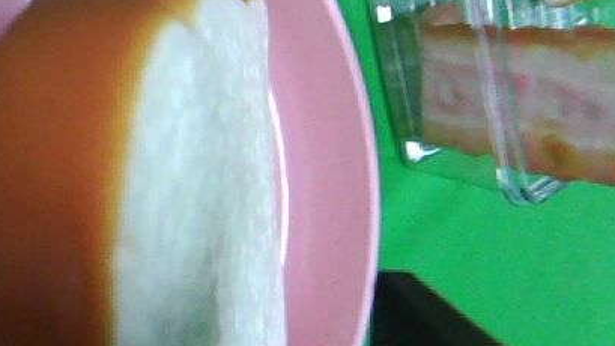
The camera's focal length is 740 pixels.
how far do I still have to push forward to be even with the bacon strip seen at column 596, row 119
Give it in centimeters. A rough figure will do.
The bacon strip seen at column 596, row 119: 8 cm.

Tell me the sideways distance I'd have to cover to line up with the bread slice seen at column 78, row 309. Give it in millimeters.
12 mm left or so.

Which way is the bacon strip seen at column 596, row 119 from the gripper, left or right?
Easy: right.

